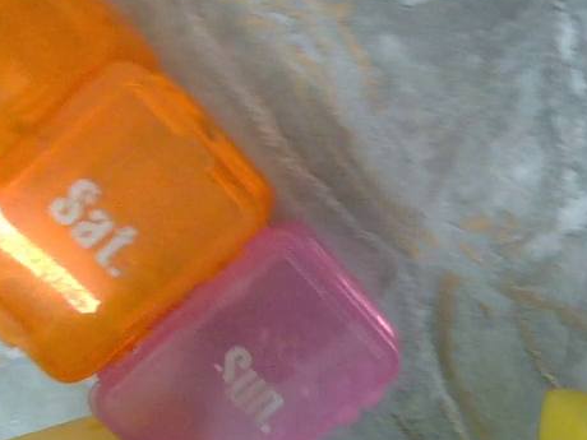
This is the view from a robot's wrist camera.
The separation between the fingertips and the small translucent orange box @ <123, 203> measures 0.058m.
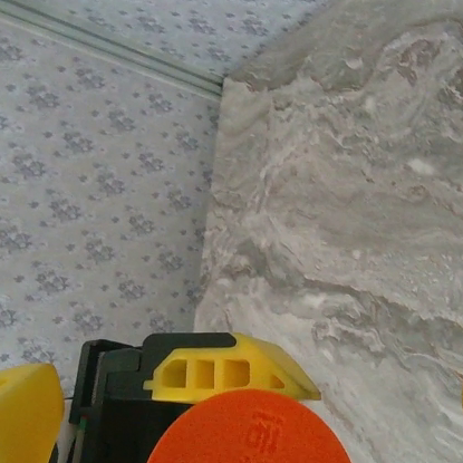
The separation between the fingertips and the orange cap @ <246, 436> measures 0.016m.
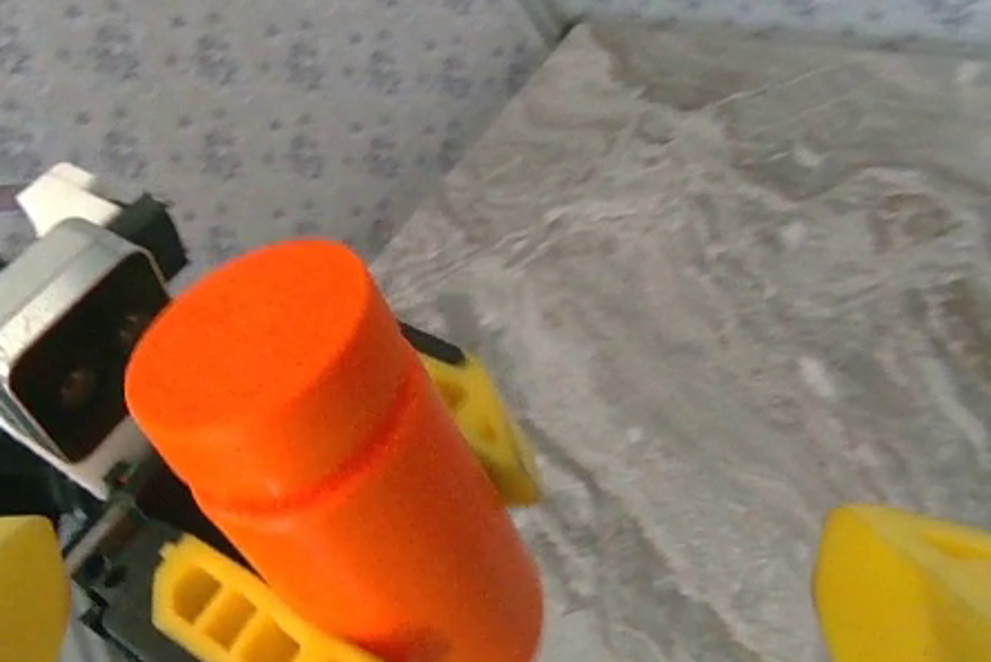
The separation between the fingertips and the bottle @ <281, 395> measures 0.055m.
